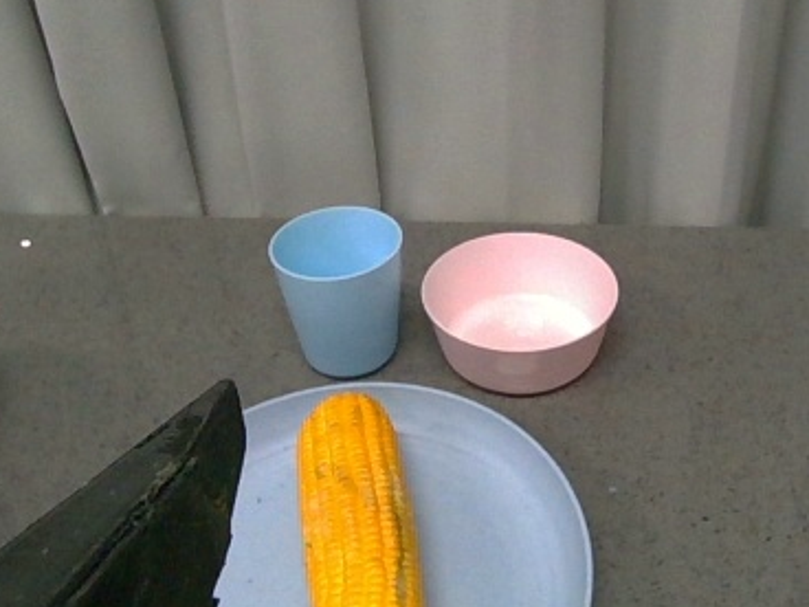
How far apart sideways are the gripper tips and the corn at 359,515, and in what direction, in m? Left by 0.076 metres.
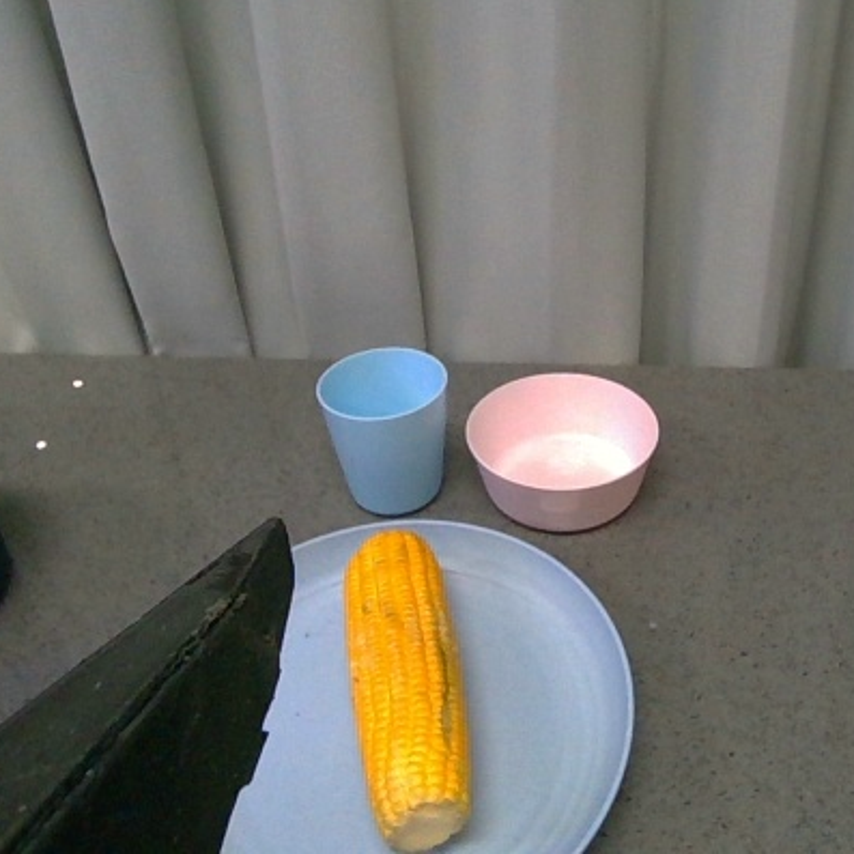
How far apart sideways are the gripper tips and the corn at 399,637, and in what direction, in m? Left by 0.080 metres.
